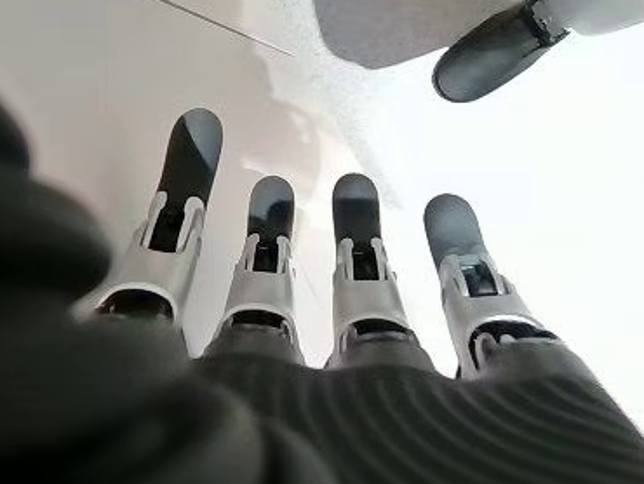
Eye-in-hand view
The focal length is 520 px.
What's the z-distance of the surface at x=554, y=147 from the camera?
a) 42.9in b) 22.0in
b) 22.0in
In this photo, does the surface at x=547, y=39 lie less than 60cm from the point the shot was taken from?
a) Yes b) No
a) Yes
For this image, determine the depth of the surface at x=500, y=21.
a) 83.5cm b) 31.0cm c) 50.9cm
c) 50.9cm
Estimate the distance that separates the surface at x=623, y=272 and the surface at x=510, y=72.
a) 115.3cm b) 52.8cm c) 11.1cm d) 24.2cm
d) 24.2cm
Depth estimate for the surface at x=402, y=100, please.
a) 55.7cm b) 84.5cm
a) 55.7cm
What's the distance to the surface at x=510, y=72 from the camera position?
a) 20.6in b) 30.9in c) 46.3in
a) 20.6in
